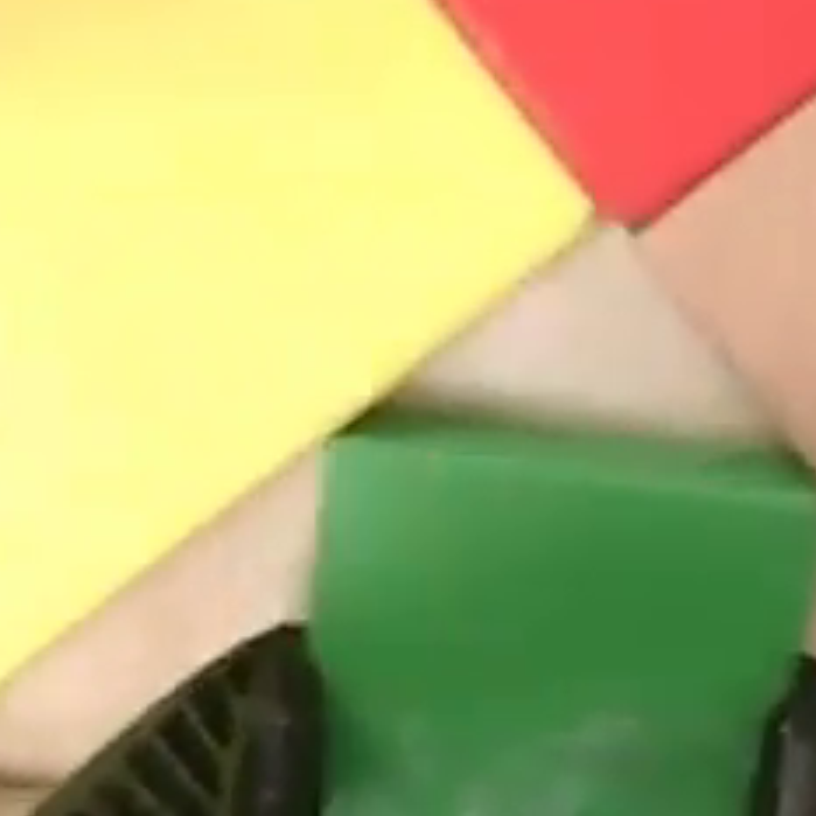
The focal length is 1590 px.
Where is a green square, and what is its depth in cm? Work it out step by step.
Pixel: (541, 642)
Opposite edges: (308, 632), (781, 690)
Apparent span = sqrt((781 - 308)^2 + (690 - 632)^2) = 477 px
True span ≈ 3.9 cm
Depth = focal length * true span / apparent span = 1590 * 3.9 / 477 = 13.0 cm
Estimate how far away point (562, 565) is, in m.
0.128
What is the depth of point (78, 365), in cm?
13.1
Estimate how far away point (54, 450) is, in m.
0.133
